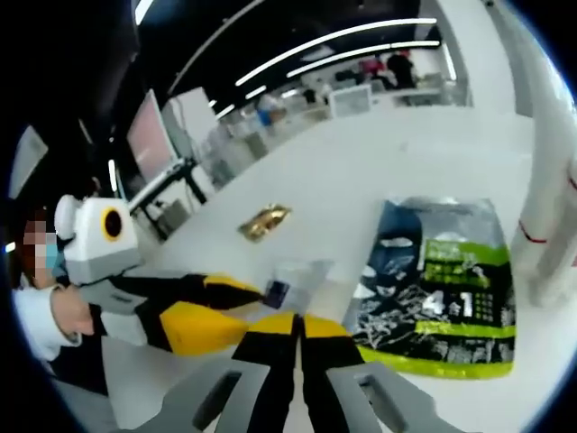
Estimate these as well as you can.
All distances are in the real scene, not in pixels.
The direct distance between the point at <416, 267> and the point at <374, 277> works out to 32mm.
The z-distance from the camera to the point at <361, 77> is 3443mm.
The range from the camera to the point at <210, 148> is 3499mm.
